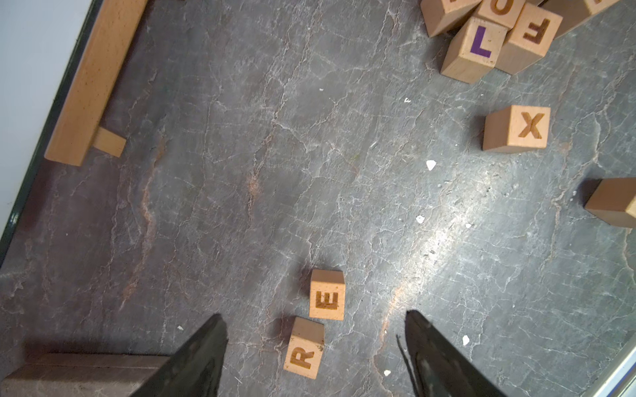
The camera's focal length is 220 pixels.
<question>How far does the TCP still need to travel forward to reach the level of the light-wood letter block at (475, 44)? (in millimeters)</question>
<answer>144</answer>
<question>How far does the TCP still need to travel forward to reach the level of the light-wood cube at (515, 130)? (in millimeters)</question>
<answer>117</answer>
<question>Side of the light-wood cube at (515, 130) with respect to the end effector: left or right?</question>
<answer>right</answer>
<question>How far laterally do the gripper fingers have to travel to be aligned with the light-wood letter block at (475, 44)? (in millimeters) Use signs: + is right.</question>
<answer>126</answer>
<question>What is the up/down distance the TCP must travel in the tool frame to align with the light-wood cube at (515, 130)? (in millimeters) Use signs: + is down.</question>
<answer>-53</answer>
